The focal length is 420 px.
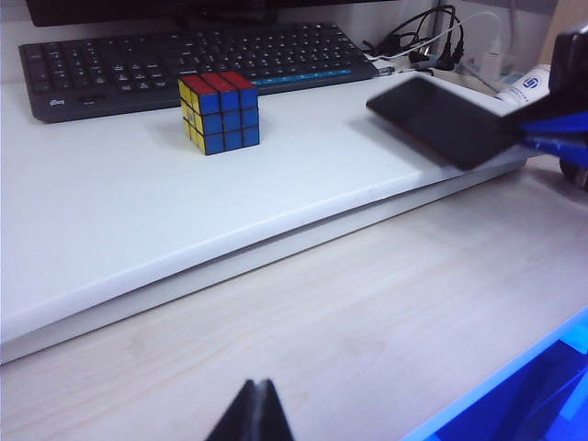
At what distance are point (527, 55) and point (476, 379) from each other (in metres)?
0.725

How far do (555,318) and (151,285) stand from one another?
0.290m

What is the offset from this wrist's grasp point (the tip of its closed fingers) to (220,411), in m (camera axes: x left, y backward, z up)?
(0.038, -0.147, -0.072)

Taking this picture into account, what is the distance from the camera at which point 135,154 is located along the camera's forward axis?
1.261 feet

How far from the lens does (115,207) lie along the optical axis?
1.035 ft

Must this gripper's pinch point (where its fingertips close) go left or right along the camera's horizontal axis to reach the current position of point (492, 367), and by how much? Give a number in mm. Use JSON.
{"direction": "right", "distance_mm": 133}

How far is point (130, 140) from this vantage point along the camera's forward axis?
1.337 ft

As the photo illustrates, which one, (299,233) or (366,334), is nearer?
(366,334)

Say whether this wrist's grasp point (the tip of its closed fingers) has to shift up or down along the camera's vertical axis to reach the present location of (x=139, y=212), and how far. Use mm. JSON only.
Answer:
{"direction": "up", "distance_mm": 45}

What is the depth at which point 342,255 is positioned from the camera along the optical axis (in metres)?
0.357

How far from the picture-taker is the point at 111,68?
483 millimetres

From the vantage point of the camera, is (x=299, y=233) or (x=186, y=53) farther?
(x=186, y=53)

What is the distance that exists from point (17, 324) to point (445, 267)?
0.302 metres

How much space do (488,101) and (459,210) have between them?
0.638 ft

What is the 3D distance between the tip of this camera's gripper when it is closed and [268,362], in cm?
18.2

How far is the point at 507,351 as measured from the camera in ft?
0.926

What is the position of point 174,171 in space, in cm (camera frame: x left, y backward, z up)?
(11.1, -36.1, 4.4)

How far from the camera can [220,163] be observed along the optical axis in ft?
1.234

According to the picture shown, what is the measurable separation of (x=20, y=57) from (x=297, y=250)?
0.404 m

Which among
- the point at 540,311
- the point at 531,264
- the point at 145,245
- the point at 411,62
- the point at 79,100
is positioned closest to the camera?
the point at 145,245

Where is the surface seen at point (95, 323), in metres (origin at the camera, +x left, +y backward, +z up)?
(0.135, -0.274, -0.067)

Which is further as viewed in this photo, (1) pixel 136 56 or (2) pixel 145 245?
(1) pixel 136 56

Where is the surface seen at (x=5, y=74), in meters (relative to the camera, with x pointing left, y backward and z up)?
(0.376, -0.527, 0.186)

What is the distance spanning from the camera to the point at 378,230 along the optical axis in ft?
1.277

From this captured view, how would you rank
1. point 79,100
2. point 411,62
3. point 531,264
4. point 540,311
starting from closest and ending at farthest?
1. point 540,311
2. point 531,264
3. point 79,100
4. point 411,62

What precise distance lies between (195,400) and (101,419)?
5.2 cm

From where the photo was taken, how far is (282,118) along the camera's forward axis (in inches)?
18.16
